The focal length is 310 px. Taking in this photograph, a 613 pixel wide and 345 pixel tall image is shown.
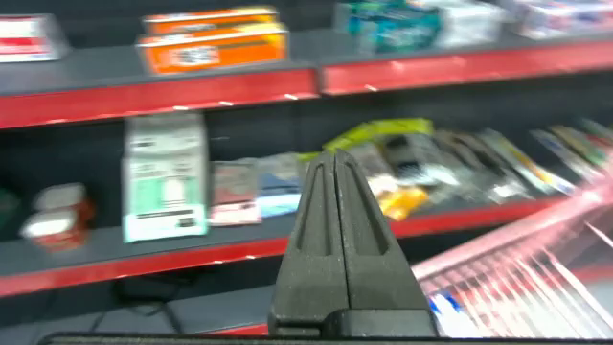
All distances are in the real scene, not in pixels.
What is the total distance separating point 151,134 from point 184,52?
0.45 m

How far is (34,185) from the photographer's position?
84.3 centimetres

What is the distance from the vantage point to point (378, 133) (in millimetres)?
853

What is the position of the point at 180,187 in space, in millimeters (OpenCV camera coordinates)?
(-285, 34, 746)

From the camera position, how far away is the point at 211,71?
0.43m

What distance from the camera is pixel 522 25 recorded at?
0.51 metres

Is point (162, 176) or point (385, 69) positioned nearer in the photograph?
point (385, 69)

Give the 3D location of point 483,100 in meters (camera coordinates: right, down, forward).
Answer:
(0.524, -0.209, 0.895)

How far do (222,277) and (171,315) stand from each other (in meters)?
0.19

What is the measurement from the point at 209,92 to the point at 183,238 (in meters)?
0.43

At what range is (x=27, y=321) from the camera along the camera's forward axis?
3.233 ft

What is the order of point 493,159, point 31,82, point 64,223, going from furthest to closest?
point 493,159 → point 64,223 → point 31,82

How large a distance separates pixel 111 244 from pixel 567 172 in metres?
1.17

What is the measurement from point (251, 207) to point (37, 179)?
592mm

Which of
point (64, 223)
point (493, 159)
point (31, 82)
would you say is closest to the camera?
point (31, 82)

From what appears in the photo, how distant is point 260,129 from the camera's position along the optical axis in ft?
2.95

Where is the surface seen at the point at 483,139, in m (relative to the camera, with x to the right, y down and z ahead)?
(0.535, -0.098, 0.914)

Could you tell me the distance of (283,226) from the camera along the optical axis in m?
0.75

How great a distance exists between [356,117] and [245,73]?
20.45 inches

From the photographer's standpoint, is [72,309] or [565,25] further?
[72,309]

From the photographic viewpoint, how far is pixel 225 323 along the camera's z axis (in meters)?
1.00

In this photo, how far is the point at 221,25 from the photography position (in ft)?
1.60
